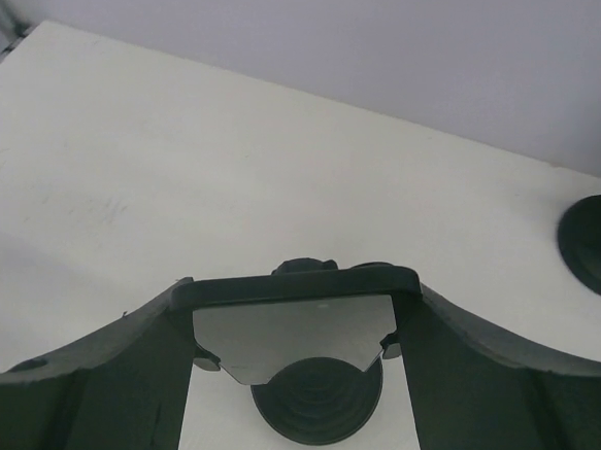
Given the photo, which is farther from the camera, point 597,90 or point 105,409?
point 597,90

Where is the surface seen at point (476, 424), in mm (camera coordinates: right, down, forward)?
(36, 40, 79)

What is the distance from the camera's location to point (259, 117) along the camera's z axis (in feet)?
1.574

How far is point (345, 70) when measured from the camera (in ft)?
1.466

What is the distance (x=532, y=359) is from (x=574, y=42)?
14.30 inches

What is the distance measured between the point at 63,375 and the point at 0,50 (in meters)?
0.710

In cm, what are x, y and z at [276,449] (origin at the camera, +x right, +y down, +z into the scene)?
(-1.9, 18.2, 31.8)

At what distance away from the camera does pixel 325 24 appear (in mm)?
409

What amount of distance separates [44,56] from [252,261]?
1.369ft

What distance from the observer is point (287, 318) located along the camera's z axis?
0.406 feet

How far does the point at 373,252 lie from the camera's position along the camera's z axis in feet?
1.301

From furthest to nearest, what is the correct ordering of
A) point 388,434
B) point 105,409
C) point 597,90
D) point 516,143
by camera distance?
point 516,143
point 597,90
point 388,434
point 105,409

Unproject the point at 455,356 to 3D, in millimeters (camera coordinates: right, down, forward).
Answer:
(35, 30, 90)

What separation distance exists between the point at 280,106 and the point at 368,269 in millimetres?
406

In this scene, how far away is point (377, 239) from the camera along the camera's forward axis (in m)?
0.403

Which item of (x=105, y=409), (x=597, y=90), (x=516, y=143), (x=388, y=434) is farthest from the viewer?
(x=516, y=143)

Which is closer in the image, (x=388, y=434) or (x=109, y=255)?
(x=388, y=434)

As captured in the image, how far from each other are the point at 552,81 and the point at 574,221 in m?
0.137

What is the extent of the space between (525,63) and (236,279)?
36.9 centimetres

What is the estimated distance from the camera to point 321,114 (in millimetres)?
479

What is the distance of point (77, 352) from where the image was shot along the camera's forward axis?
0.271 feet

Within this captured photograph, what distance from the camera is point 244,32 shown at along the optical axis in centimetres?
45.8
